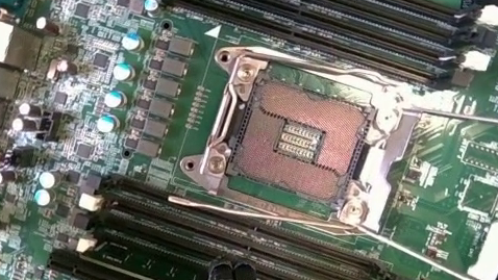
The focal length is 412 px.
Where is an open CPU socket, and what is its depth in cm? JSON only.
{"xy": [302, 139], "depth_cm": 19.9}
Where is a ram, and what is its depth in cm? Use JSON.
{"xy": [182, 262], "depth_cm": 20.3}
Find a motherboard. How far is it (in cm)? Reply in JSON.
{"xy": [94, 58], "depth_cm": 20.3}
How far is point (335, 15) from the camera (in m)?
0.193
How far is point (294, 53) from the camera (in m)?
0.197
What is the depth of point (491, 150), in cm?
19.4
